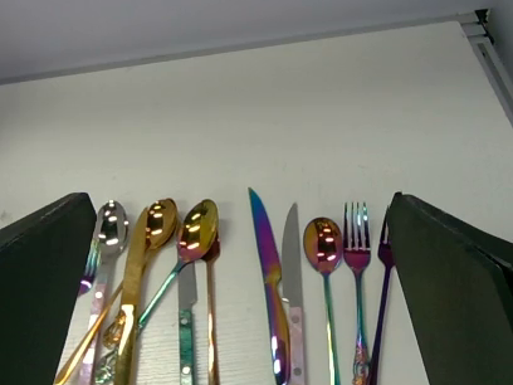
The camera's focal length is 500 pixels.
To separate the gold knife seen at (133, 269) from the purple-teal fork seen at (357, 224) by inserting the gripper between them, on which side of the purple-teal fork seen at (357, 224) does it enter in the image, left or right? left
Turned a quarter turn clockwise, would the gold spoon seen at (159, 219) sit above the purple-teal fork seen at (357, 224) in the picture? yes
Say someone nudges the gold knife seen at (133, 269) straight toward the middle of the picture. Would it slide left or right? right
